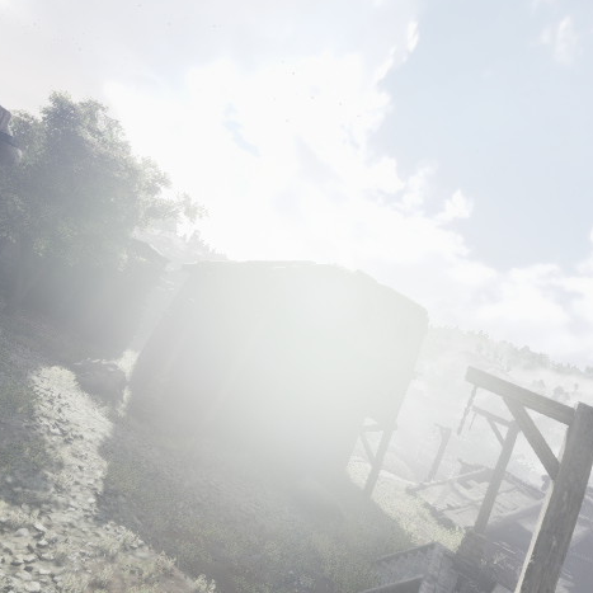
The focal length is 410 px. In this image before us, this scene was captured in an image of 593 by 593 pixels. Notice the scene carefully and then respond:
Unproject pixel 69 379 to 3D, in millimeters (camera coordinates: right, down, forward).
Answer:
(-8557, 3034, 16230)

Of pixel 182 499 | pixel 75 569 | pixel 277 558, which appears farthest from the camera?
pixel 182 499

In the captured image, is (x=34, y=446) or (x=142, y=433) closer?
(x=34, y=446)

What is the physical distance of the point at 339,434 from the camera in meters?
20.9

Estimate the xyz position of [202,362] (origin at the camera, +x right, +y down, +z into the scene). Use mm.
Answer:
(-5642, 3893, 25560)

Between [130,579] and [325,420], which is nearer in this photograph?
[130,579]

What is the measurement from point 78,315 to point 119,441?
18.6m

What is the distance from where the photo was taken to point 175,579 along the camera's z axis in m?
9.36

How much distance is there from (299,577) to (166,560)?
4.02 metres

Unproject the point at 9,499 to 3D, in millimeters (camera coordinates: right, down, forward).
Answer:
(-5986, 4198, 9305)

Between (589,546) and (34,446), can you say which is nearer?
(34,446)

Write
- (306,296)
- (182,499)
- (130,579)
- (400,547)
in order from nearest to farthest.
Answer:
1. (130,579)
2. (182,499)
3. (400,547)
4. (306,296)

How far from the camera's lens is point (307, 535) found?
46.9ft

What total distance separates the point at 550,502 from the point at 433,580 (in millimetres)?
8296

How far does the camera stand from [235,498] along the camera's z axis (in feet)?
47.8

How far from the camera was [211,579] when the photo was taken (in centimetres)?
991

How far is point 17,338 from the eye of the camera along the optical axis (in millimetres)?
17549

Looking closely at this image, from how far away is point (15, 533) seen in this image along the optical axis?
8468 mm

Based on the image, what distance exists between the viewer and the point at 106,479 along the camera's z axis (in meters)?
11.8

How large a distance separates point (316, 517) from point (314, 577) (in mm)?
3953

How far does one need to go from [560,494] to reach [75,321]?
3094 centimetres

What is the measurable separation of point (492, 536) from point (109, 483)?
22.1 metres

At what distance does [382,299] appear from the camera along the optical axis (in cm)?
1899
